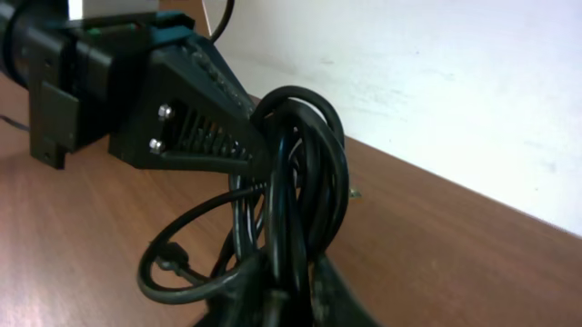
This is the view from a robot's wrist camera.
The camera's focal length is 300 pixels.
Q: Order the surface at (347, 226) and the surface at (131, 38) by distance to the camera: which is closest?
A: the surface at (131, 38)
B: the surface at (347, 226)
A: A
Q: In terms of depth, which comes first from the camera: the surface at (354, 99) or the surface at (35, 26)?
A: the surface at (35, 26)
B: the surface at (354, 99)
A: A
Q: How far does the surface at (505, 301) lie from the point of view of this shot?
A: 17.1 cm
B: 25.6 cm
C: 11.5 cm
D: 38.1 cm
A: D
Q: Please determine how far apart the surface at (409, 283) and the surface at (505, 301) are.
A: 11.8 cm
B: 18.4 cm
A: A
Q: Give me the direct distance from the surface at (354, 99) to the surface at (131, 38).
A: 29.6 cm
B: 59.3 cm
A: B
